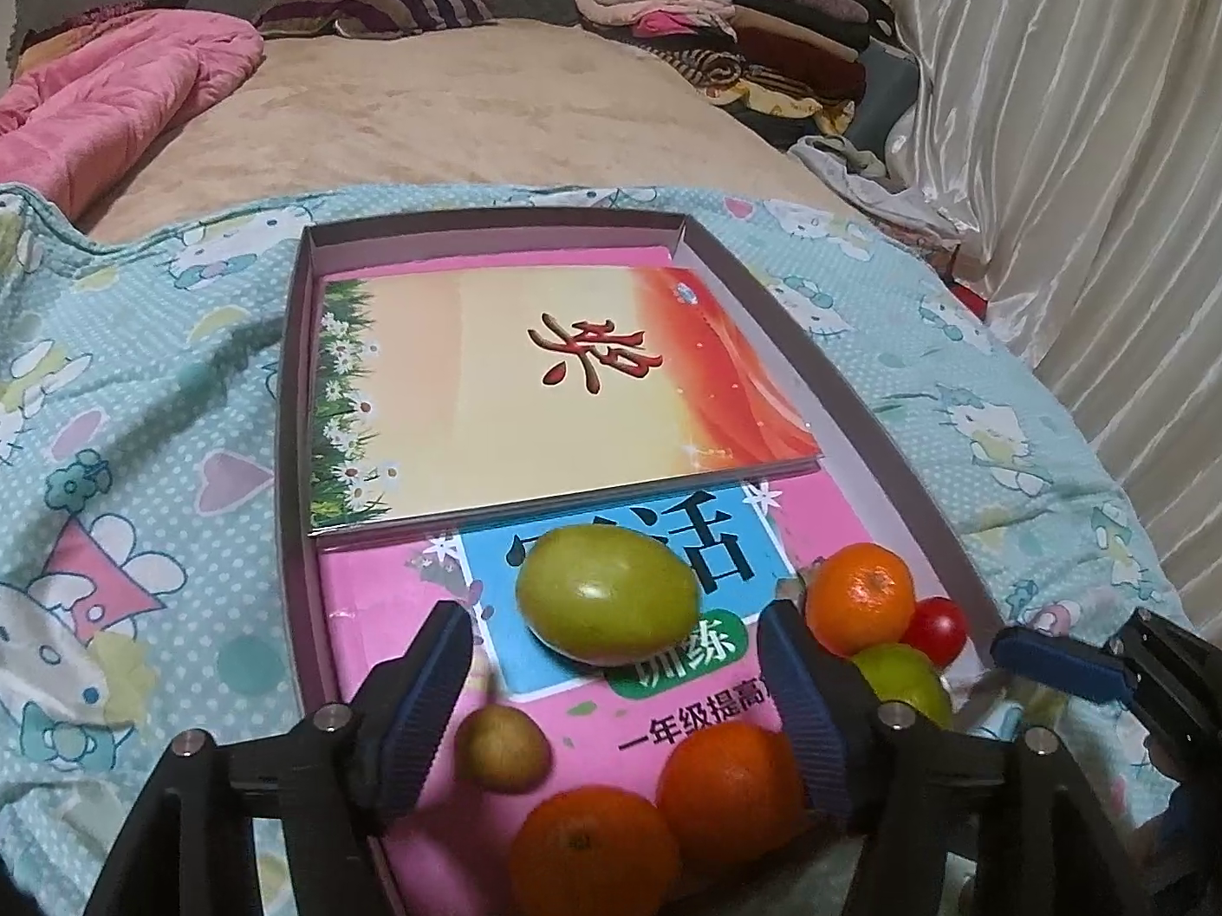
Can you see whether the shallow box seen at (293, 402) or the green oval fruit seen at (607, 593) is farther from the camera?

shallow box

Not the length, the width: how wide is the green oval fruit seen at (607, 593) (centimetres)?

5.0

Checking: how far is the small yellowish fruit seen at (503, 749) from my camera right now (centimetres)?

11.5

